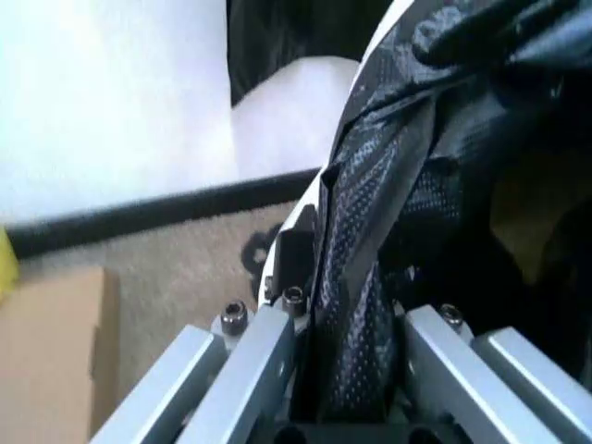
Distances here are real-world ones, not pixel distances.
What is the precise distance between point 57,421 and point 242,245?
0.977 ft

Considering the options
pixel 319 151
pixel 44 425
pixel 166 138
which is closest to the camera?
pixel 44 425

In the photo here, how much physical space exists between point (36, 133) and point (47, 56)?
0.09 metres

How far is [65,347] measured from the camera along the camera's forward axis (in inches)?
14.29

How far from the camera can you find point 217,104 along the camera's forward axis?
42.7 centimetres

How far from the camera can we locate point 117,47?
34.9cm

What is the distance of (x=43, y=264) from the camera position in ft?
1.60

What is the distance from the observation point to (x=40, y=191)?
0.43m

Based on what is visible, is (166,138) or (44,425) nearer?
(44,425)

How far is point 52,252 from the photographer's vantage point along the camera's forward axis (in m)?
0.50

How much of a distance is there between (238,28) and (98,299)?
321mm

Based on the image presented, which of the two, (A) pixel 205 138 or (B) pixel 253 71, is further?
(A) pixel 205 138

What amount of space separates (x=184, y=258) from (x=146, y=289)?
0.224 feet

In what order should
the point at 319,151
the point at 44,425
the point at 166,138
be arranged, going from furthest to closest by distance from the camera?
1. the point at 319,151
2. the point at 166,138
3. the point at 44,425

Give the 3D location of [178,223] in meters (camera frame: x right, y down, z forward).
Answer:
(-0.210, 0.000, 0.544)

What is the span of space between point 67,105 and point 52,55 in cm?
5.0

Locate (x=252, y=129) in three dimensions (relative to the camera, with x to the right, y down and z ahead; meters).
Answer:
(-0.064, -0.110, 0.469)

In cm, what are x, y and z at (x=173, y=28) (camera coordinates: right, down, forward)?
(-14.2, -17.3, 35.2)

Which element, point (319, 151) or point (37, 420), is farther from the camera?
point (319, 151)

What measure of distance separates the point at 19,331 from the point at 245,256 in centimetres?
30.4

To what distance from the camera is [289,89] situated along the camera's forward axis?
446mm

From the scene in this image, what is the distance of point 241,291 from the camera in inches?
19.13

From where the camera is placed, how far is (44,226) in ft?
1.54
